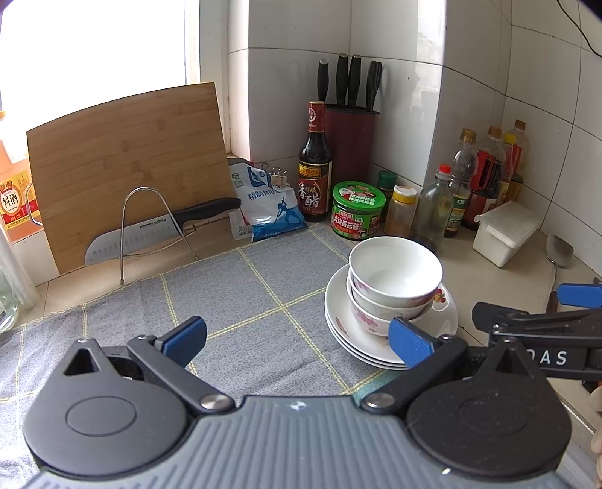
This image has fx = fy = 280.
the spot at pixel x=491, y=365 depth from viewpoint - 2.5 in.
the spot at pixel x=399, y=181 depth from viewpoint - 21.8 in.
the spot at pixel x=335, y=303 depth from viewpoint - 14.3 in.
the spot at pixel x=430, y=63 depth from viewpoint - 15.0 in.
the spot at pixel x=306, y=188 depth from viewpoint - 21.4 in.
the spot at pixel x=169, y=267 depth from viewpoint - 17.8 in.
